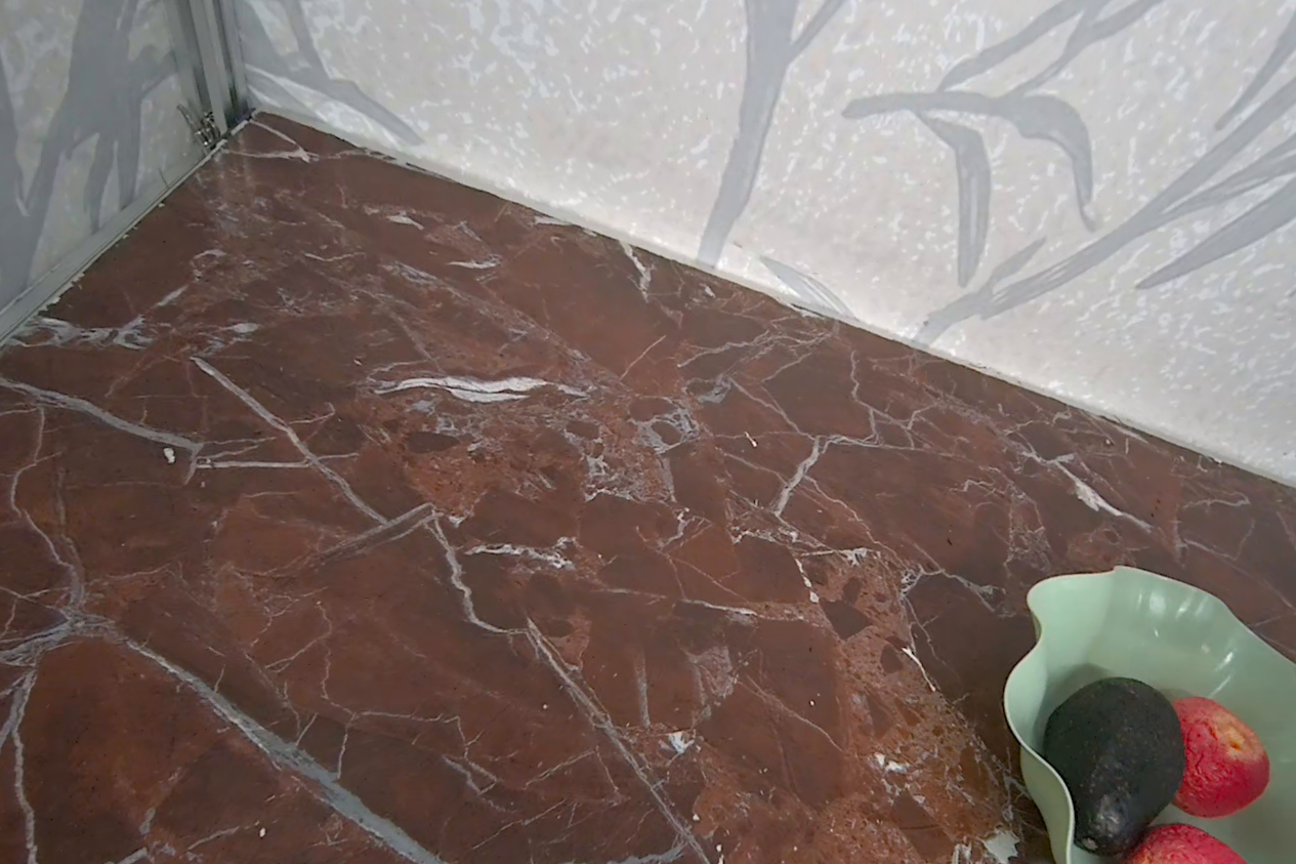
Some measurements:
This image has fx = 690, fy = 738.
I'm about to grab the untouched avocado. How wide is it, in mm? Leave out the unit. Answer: 63
